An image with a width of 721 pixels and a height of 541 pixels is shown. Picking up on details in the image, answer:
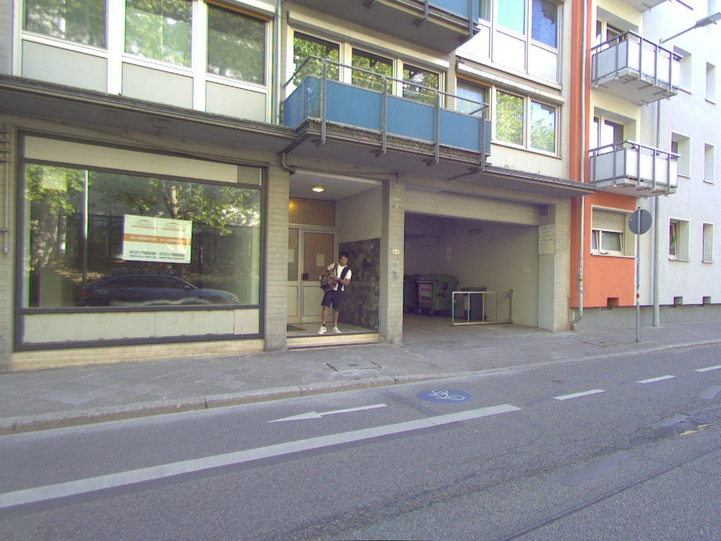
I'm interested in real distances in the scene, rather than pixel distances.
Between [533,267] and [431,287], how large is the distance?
12.0 feet

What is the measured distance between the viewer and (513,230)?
1324 cm

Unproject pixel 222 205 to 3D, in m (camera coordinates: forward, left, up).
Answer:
(10.96, 3.32, 1.51)

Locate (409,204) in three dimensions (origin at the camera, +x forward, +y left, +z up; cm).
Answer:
(1033, -115, 148)

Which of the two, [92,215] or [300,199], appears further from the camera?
[92,215]

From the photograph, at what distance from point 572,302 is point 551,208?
8.50ft

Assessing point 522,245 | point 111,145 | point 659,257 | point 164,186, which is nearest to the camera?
point 111,145

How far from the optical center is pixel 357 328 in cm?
975

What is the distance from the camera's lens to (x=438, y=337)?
993cm

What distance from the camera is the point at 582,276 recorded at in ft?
39.8

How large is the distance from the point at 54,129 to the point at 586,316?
12.9m

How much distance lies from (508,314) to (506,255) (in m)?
1.76

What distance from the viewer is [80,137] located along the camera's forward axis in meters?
7.06

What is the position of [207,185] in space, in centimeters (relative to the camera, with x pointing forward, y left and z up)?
(842, 281, 151)

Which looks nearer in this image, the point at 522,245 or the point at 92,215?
the point at 522,245

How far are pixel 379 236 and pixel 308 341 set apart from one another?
8.57 feet

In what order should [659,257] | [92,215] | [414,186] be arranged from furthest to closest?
1. [92,215]
2. [659,257]
3. [414,186]

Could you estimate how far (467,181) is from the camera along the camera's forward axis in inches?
410

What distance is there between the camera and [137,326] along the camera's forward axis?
7.46 m

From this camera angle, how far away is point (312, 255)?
11.4 meters

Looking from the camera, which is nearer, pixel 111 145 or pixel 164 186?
pixel 111 145

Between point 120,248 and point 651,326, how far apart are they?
44.5ft

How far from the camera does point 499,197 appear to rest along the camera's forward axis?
11654mm
